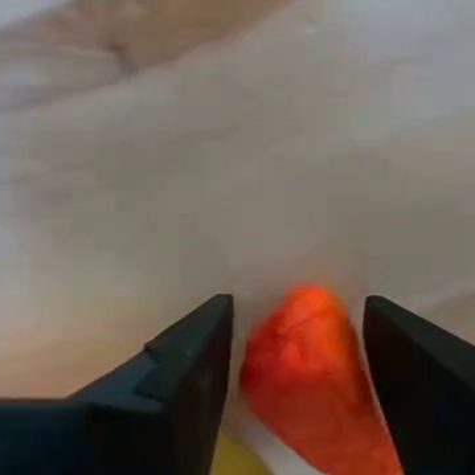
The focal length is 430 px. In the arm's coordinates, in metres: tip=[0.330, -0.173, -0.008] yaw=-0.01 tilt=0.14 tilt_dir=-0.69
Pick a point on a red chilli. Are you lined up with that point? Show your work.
Red chilli: pixel (302, 384)
Going straight down, the gripper lands at: (306, 316)
Gap right in the image ≈ -0.004 m
Gap up in the image ≈ -0.007 m
Image right, in the arm's axes = (cos(yaw), sin(yaw)) = (cos(-0.01), sin(-0.01)) = (1.000, -0.010)
Image up, in the arm's axes = (-sin(yaw), cos(yaw)) = (0.010, 1.000)
Move = gap right × image right + gap up × image up = -0.004 × (1.000, -0.010) + (-0.007) × (0.010, 1.000) = (-0.004, -0.007) m
New position = tip + move = (0.330, -0.173) + (-0.004, -0.007) = (0.326, -0.180) m
Distance to move = √((-0.004)² + (-0.007)²) = 0.008 m
Lined up (within 0.02 m)? 0.008 < 0.02, so yes
